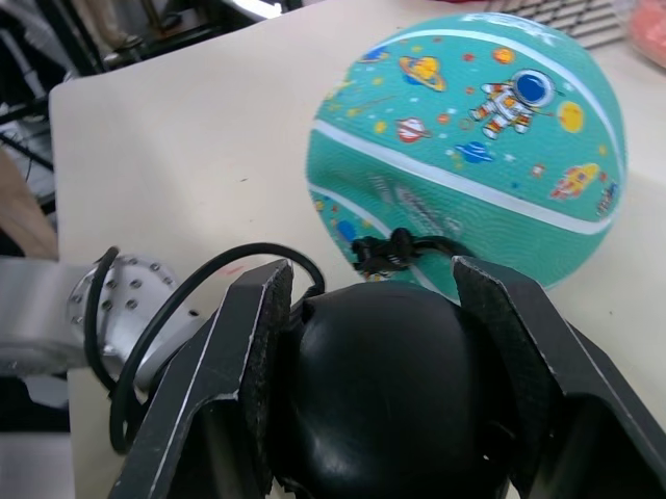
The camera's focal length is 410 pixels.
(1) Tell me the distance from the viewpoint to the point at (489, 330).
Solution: 7.8cm
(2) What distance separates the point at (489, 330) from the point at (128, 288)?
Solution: 18.5cm
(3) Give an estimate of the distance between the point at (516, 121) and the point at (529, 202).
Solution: 3.2cm
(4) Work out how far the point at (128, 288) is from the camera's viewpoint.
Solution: 20.5cm
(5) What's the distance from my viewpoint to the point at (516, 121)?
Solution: 15.8cm
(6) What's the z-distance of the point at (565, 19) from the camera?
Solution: 47.7cm
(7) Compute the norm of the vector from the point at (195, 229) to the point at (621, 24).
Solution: 51.6cm
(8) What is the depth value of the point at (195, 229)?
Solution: 34.5cm
